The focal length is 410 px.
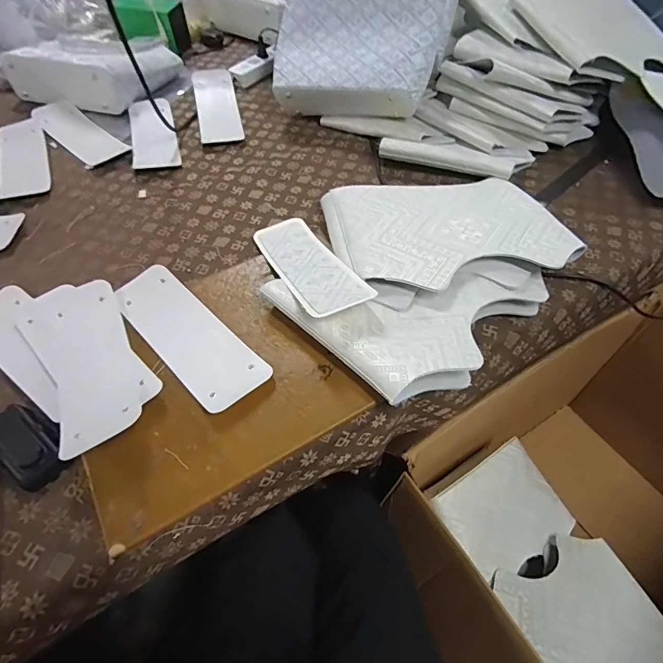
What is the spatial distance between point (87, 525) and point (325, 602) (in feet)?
1.021

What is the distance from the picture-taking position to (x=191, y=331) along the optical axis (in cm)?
54.4

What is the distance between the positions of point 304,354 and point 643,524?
1126mm

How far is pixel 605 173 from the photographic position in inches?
29.27

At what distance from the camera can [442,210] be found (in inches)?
24.64

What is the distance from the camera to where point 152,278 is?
1.972 feet

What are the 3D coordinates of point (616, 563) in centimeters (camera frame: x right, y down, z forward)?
(54.1, 44.1, 75.1)

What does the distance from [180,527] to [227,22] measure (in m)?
1.280

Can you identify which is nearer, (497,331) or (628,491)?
(497,331)

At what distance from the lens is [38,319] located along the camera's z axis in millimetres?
569

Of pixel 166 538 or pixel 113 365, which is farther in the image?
pixel 113 365

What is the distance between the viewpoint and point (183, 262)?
0.648 m

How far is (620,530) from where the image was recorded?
109.2cm

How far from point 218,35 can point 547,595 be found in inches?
61.52

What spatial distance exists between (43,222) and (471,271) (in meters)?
0.688

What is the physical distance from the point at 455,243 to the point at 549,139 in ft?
1.275

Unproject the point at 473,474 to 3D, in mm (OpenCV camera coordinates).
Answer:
(290, 292, 822)

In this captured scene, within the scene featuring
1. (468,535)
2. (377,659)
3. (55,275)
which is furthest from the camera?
(468,535)

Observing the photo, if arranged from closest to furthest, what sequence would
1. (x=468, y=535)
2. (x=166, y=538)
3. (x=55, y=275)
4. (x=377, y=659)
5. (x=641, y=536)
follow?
(x=166, y=538) → (x=377, y=659) → (x=55, y=275) → (x=468, y=535) → (x=641, y=536)

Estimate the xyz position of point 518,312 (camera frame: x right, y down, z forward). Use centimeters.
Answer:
(24.7, -2.4, 53.9)

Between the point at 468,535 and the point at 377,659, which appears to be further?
the point at 468,535

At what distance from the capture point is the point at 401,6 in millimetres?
791

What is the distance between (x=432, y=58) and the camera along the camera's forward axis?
2.576ft
